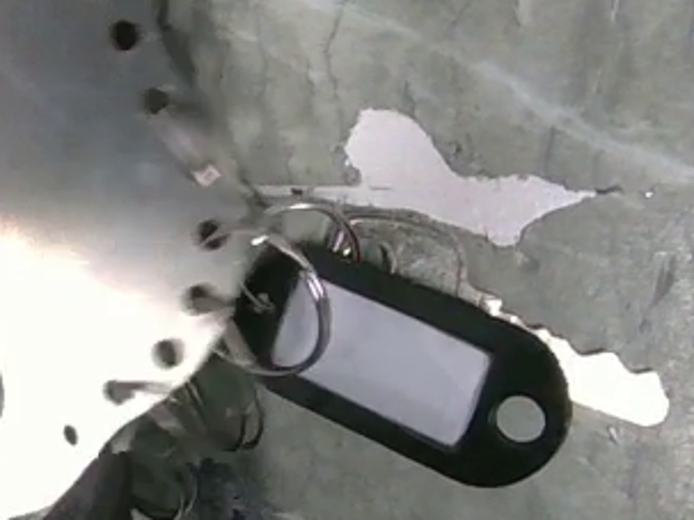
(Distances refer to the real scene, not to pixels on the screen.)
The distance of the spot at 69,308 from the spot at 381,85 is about 5.4 centimeters.
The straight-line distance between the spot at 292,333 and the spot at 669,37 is 6.4 centimeters.
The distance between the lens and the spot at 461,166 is 14.4 centimeters.
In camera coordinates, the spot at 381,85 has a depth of 14.3 centimeters.
